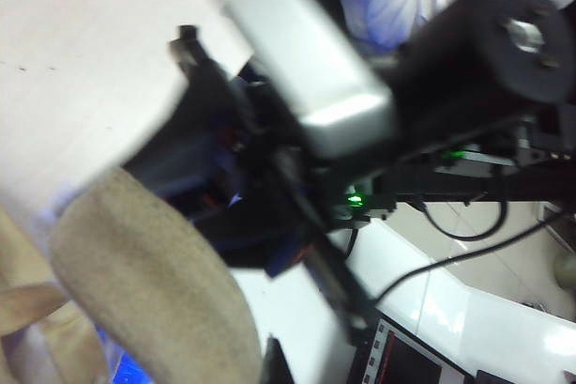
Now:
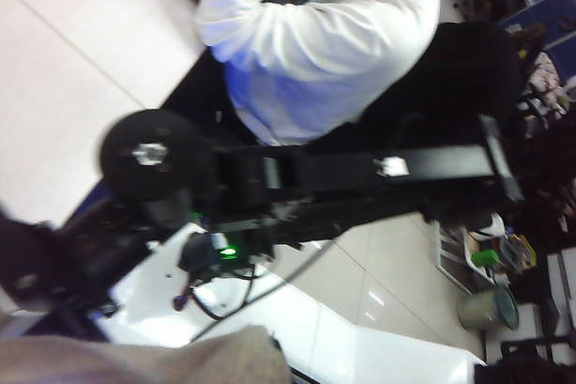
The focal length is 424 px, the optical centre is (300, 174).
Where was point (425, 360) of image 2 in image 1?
[546, 335]
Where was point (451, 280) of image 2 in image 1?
[553, 235]
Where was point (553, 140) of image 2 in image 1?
out of view
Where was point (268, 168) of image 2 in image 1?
moved
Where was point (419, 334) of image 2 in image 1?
[510, 287]
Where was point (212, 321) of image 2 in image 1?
hidden
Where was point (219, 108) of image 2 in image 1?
hidden
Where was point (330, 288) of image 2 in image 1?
[420, 232]
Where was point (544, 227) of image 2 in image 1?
out of view
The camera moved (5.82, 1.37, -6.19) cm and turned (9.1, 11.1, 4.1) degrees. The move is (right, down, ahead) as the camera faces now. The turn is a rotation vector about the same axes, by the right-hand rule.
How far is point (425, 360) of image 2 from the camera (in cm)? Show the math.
Same point in image 1: (546, 335)
Lens distortion: small
Without the rotation = (546, 335) rotated by (-9.1, -11.1, -4.1) degrees = (471, 383)
Parallax in x = 471 - 425 = 46 px
Pixels from centre = 471 - 300 = 171 px
Depth = (focal length * move right - pixels from centre * move ahead) / parallax = (424 * 5.82 - 171 * (-6.19)) / 46 = (2467.68 - (-1058.49)) / 46 = 3526.17 / 46 = 76.7 cm
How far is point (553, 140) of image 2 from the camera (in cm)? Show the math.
Same point in image 1: out of view, so can't triangulate
Depth by eye ~ 366.4 cm
